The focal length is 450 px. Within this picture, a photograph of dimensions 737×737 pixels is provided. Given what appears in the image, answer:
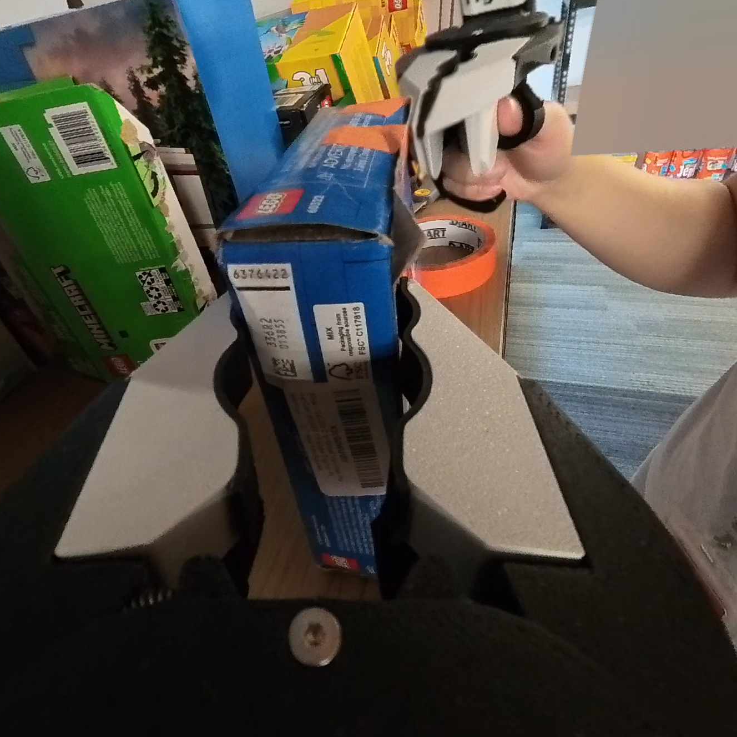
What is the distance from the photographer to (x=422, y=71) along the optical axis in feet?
0.742

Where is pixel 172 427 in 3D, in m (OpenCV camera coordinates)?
(-0.036, 0.010, 0.080)

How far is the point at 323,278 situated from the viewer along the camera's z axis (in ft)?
0.323

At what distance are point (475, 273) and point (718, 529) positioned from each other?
0.204 metres

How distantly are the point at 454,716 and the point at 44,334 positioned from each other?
0.359 m

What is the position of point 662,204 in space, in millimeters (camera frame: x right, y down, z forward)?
(231, -133, 365)

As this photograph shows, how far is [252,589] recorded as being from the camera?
8.02 inches

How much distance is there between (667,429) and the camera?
1.665 metres

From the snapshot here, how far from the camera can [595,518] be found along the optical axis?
0.072 meters

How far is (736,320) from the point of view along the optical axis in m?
2.017

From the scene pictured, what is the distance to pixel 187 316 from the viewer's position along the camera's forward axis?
0.281 metres

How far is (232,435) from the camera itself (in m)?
0.080

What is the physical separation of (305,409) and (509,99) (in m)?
0.227

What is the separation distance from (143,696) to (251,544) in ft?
0.574

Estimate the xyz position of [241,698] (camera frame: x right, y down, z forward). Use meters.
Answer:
(-0.013, 0.033, 0.048)

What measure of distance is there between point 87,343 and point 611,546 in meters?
0.326

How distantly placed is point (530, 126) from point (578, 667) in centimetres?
28.2

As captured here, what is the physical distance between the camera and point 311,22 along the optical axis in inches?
13.40
